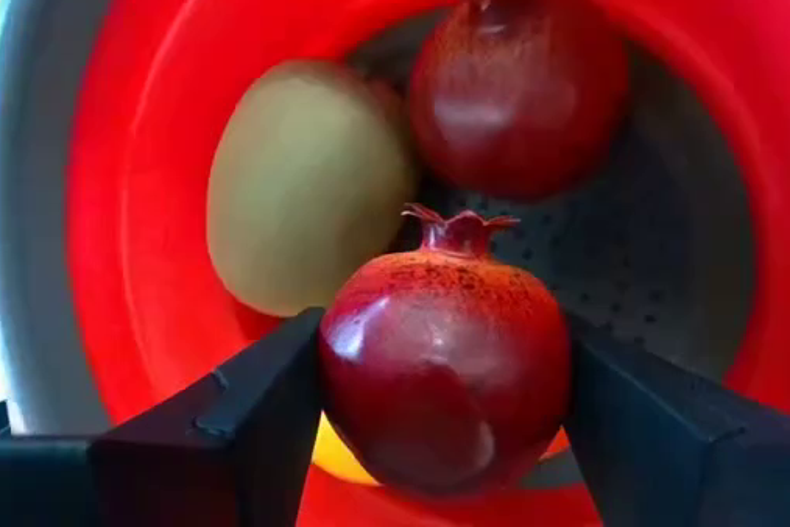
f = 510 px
For the red fruit at (444,340), the width is 44 mm.
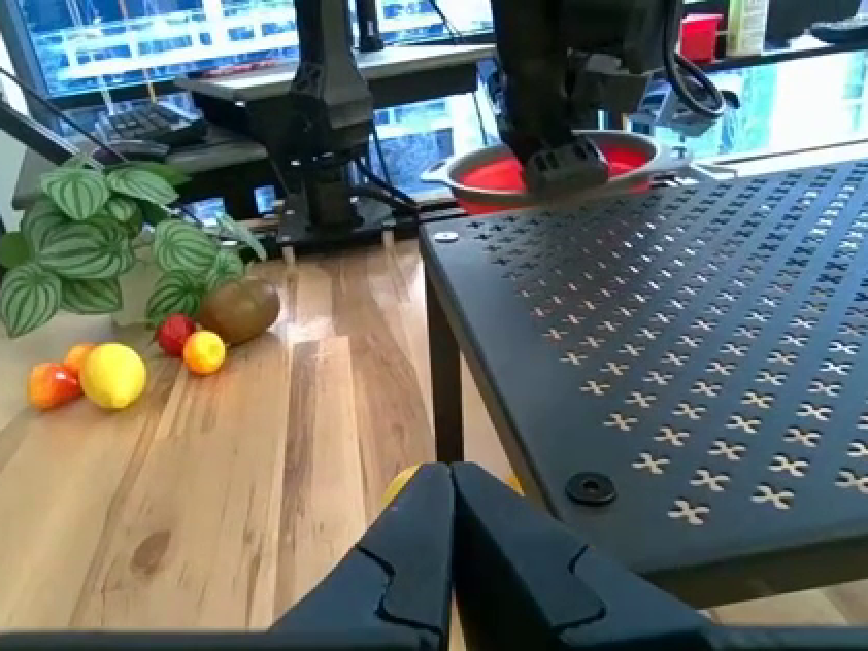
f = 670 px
For the lemon at (114,373), the width is 44 mm.
